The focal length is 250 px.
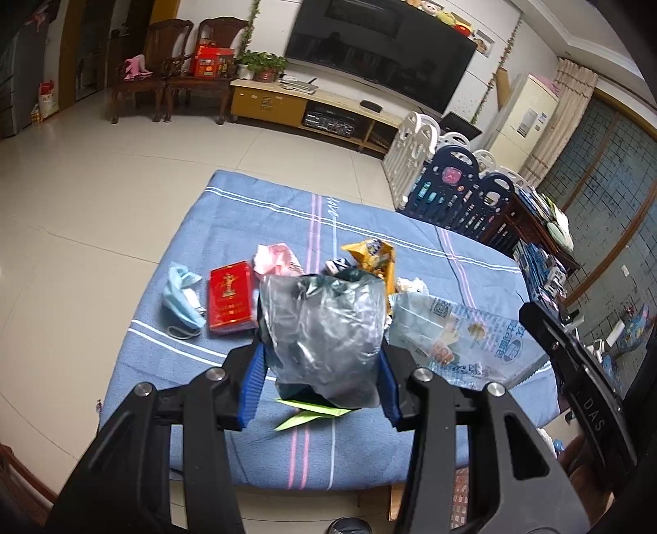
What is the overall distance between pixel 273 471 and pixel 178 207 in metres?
1.200

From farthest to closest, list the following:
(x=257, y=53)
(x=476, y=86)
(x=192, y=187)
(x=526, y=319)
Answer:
(x=476, y=86), (x=257, y=53), (x=192, y=187), (x=526, y=319)

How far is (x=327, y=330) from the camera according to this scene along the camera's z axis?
97 millimetres

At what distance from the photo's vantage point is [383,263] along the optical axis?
358 mm

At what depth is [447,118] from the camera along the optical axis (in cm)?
202.3

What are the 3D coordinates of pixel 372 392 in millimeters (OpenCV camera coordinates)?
(24, 58, 102)

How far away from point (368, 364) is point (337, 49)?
101.32 inches

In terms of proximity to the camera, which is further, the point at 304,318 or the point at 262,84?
the point at 262,84

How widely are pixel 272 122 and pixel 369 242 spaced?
2.149 m

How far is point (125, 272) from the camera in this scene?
775mm

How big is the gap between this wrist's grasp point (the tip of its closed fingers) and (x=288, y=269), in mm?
204

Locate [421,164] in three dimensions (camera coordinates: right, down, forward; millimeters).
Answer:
(615, -597, 1336)

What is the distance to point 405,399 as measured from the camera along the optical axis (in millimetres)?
68

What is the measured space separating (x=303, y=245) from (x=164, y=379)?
0.305 m

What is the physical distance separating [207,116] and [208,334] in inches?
92.07

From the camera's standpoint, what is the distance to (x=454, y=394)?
0.068 m

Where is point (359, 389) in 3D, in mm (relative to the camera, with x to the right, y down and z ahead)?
(18, 55, 101)

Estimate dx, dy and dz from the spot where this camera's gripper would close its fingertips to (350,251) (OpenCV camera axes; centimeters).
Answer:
(4.3, -5.2, 20.6)

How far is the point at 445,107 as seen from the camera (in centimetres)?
200.5

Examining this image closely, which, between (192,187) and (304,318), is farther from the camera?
(192,187)

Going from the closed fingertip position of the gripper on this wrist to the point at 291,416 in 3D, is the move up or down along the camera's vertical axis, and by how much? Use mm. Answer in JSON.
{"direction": "down", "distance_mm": 138}

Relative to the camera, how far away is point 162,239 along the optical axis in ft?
3.051

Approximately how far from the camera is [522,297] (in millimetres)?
545

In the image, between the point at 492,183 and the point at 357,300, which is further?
the point at 492,183

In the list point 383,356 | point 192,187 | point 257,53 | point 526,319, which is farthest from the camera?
point 257,53

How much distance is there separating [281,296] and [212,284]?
24.1 cm

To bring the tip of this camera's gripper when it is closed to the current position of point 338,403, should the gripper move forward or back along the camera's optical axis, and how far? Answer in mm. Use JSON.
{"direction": "back", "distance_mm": 24}
